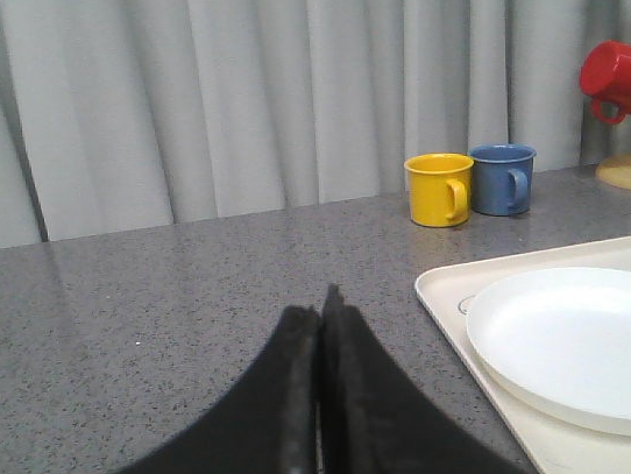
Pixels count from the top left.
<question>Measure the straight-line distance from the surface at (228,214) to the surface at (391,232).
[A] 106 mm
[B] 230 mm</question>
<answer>[B] 230 mm</answer>
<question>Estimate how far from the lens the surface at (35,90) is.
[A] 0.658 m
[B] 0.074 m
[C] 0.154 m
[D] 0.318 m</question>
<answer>[A] 0.658 m</answer>
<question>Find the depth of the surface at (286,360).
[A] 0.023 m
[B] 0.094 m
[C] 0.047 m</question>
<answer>[B] 0.094 m</answer>
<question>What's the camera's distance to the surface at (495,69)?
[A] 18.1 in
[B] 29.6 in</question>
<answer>[B] 29.6 in</answer>
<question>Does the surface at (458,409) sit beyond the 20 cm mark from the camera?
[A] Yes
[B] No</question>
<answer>[A] Yes</answer>
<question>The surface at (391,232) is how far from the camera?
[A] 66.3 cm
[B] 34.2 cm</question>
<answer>[A] 66.3 cm</answer>
